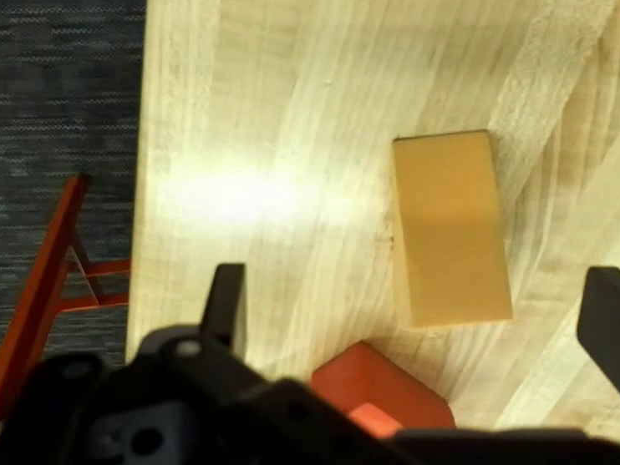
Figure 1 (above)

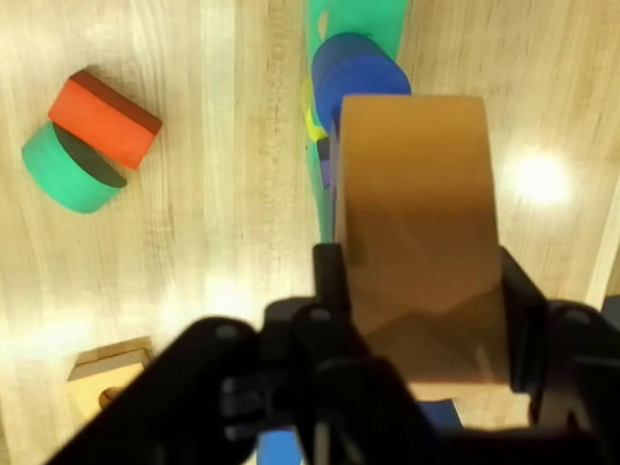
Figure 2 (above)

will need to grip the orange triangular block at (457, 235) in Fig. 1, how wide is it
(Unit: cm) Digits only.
4.0
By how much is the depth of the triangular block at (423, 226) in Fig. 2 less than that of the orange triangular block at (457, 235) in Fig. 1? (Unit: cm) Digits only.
7.7
